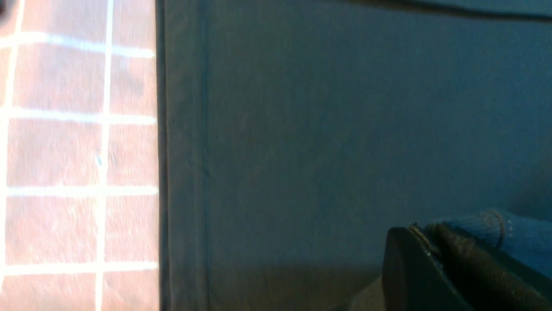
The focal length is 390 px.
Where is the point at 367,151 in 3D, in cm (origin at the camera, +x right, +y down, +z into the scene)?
(5.4, -0.5, 23.5)

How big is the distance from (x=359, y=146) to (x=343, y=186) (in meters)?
0.026

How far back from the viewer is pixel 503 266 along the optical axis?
3.68 inches

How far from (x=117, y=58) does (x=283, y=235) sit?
137 mm

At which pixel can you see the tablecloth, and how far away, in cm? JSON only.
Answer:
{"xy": [56, 150], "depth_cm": 21.0}

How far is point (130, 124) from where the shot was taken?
21.7 cm

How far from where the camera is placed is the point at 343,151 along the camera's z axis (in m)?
0.232

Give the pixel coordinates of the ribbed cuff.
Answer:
(496,224)

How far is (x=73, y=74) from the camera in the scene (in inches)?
8.53

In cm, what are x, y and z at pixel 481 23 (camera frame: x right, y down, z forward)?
(13.5, -9.1, 26.0)

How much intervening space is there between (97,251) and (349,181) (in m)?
0.143

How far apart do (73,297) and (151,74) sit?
4.95 inches

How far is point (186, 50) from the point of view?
22.8 cm

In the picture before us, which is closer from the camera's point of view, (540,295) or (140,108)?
(540,295)

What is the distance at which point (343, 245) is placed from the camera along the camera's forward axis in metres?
0.223

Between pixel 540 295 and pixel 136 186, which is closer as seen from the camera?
pixel 540 295

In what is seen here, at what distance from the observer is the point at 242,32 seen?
0.773 ft

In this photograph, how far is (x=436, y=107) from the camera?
0.246m
